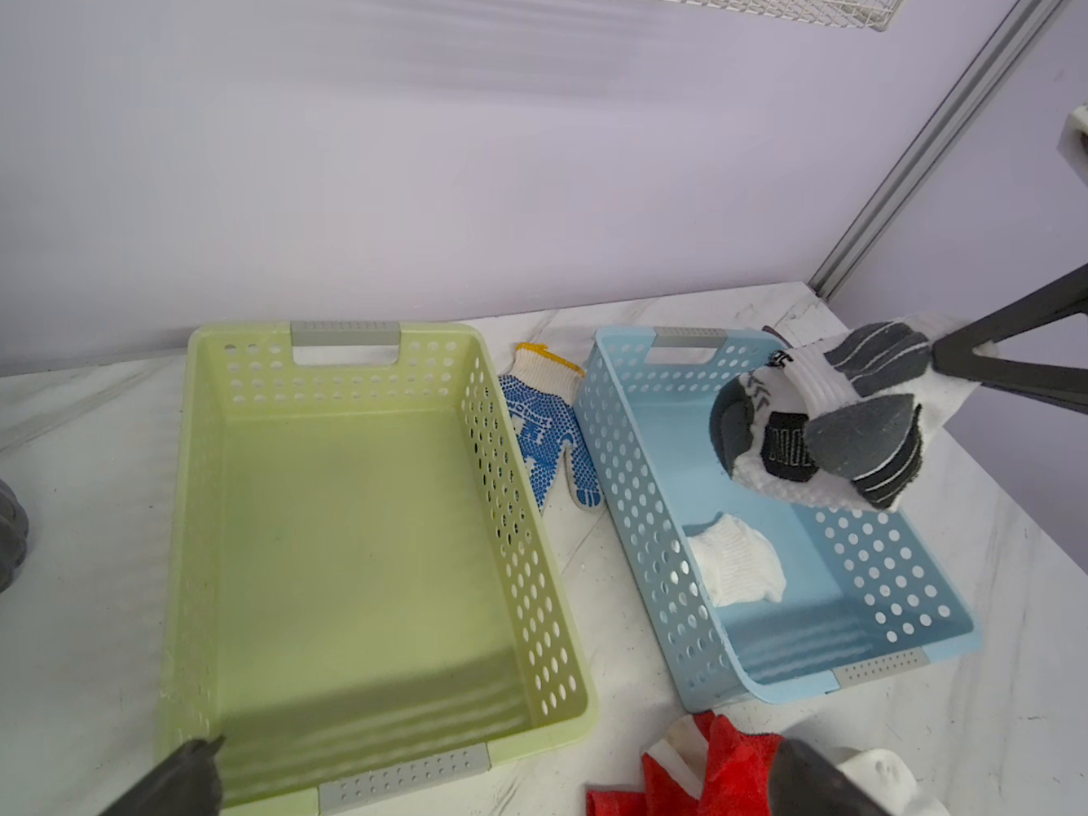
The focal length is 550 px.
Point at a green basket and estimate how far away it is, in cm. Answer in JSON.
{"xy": [375, 652], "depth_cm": 35.9}
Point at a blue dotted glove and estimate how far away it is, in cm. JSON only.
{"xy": [543, 377], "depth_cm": 53.3}
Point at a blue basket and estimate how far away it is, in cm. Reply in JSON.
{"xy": [874, 615], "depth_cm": 45.0}
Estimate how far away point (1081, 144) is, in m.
0.255
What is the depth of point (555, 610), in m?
0.325
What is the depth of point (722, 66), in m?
0.501
